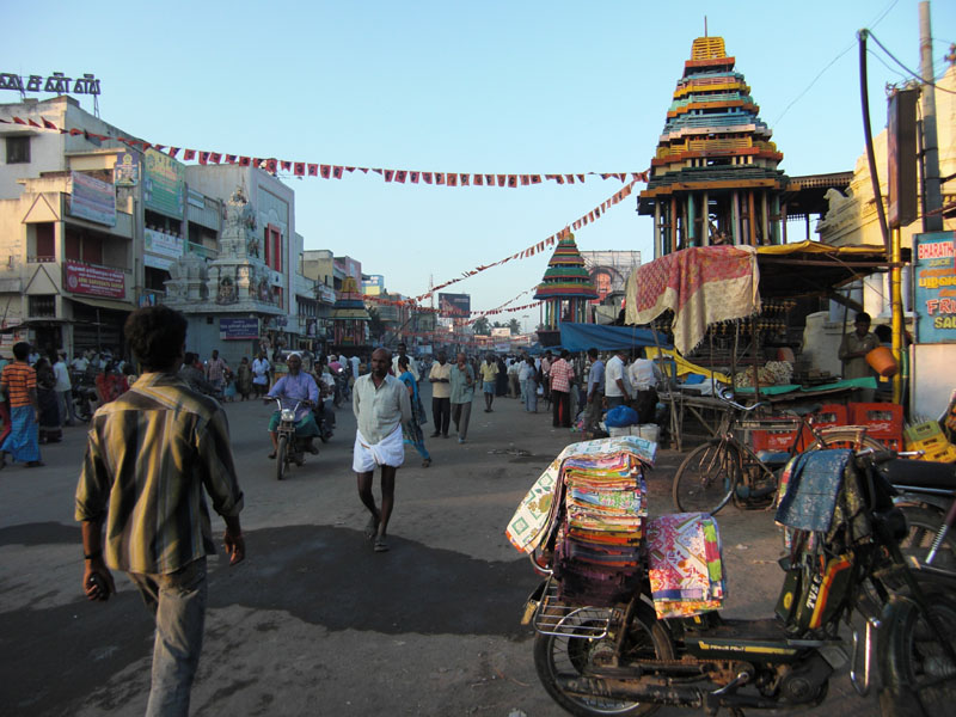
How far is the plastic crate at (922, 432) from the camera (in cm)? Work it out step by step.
Edges: (904, 435), (941, 428)
Actual span ~ 28.7 cm
Span in the image = sqrt((941 - 904)**2 + (435 - 428)**2) = 38 px
Focal length ~ 630 px
Depth = focal length * actual span / span in the image = 630 * 28.7 / 38 = 475.8 cm
